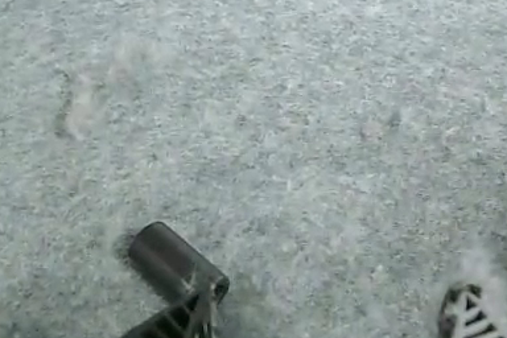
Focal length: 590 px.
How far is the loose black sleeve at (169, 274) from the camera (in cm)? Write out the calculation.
Actual size: about 1.9 cm
Endpoints: (157, 290), (193, 248)
Size in pixels = sqrt((193 - 157)^2 + (290 - 248)^2) = 55 px
Distance from the camera = focal length * actual size / size in pixels = 590 * 1.9 / 55 = 20.4 cm
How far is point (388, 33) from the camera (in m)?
0.31
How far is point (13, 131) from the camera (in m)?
0.26
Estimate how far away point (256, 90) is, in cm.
27.8
